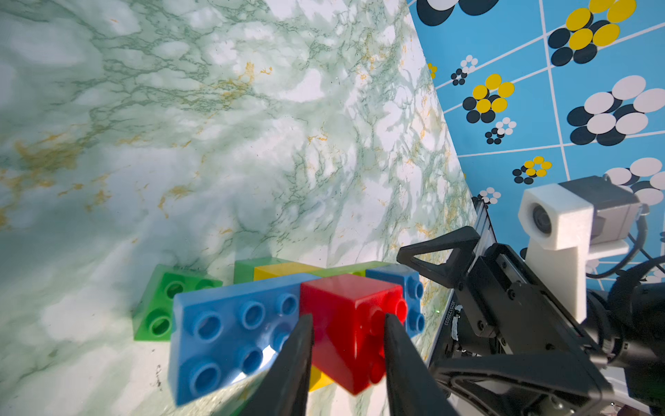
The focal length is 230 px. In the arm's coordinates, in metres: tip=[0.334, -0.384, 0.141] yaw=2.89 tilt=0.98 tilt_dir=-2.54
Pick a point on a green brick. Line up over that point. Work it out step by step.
Green brick: pixel (171, 280)
Going straight down, the gripper lands at: (343, 327)
Gap right in the image ≈ -0.047 m
Gap up in the image ≈ 0.014 m
Image right, in the arm's axes = (cos(yaw), sin(yaw)) = (cos(2.89), sin(2.89)) = (-0.969, 0.249)
Image up, in the arm's axes = (-sin(yaw), cos(yaw)) = (-0.249, -0.969)
Move = gap right × image right + gap up × image up = -0.047 × (-0.969, 0.249) + 0.014 × (-0.249, -0.969) = (0.042, -0.025) m
Target = tip + move = (0.334, -0.384) + (0.042, -0.025) = (0.376, -0.409) m
Length of the move = √(0.042² + (-0.025)²) = 0.049 m
Lined up before moving (within 0.02 m)? 0.049 ≥ 0.02, so no
